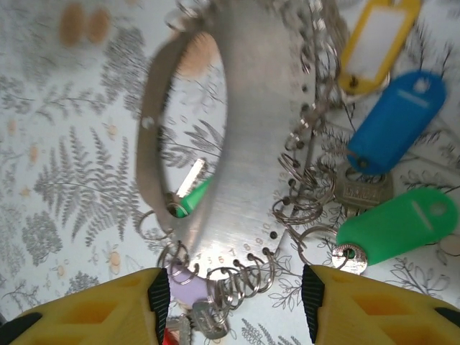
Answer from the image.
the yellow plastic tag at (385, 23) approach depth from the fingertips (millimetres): 70
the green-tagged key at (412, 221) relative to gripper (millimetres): 73 right, 5 up and 25 forward
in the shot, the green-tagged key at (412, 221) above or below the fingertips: above
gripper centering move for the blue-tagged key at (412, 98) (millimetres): 74 right and 51 up
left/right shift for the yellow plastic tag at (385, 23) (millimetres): 68 right
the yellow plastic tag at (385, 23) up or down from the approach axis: up
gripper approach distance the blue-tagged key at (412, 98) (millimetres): 47
